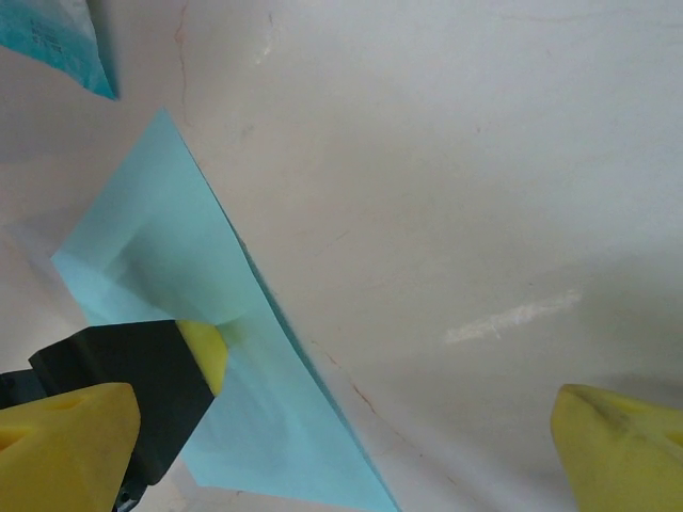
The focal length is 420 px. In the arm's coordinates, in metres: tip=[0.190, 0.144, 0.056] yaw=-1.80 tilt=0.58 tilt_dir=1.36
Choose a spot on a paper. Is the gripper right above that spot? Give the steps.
Paper: at (155, 253)
Where the gripper would land: (428, 308)
Offset right in the picture ≈ -0.141 m
Offset up in the picture ≈ -0.021 m (as if seen from straight overhead; perspective puts the point's pixel above the landing spot)
Picture right, in the arm's axes = (cos(yaw), sin(yaw)) = (cos(-1.80), sin(-1.80)) = (-0.227, -0.974)
Picture up, in the arm's axes = (-sin(yaw), cos(yaw)) = (0.974, -0.227)
Move = offset right * picture right + offset up * picture up = -0.141 * (-0.227, -0.974) + (-0.021) * (0.974, -0.227) = (0.012, 0.142) m
New position = tip + move = (0.190, 0.144) + (0.012, 0.142) = (0.202, 0.286) m
Distance to move = sqrt(0.012^2 + 0.142^2) = 0.143 m
Lined up (within 0.02 m)? 0.143 >= 0.02, so no
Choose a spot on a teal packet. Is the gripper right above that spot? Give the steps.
Teal packet: at (50, 31)
Where the gripper would land: (428, 308)
Offset right in the picture ≈ -0.174 m
Offset up in the picture ≈ 0.076 m
Picture right, in the arm's axes = (cos(yaw), sin(yaw)) = (cos(-1.80), sin(-1.80)) = (-0.227, -0.974)
Picture up, in the arm's axes = (-sin(yaw), cos(yaw)) = (0.974, -0.227)
Move = offset right * picture right + offset up * picture up = -0.174 * (-0.227, -0.974) + 0.076 * (0.974, -0.227) = (0.114, 0.152) m
New position = tip + move = (0.190, 0.144) + (0.114, 0.152) = (0.304, 0.296) m
Distance to move = sqrt(0.114^2 + 0.152^2) = 0.190 m
Lined up (within 0.02 m)? 0.190 >= 0.02, so no
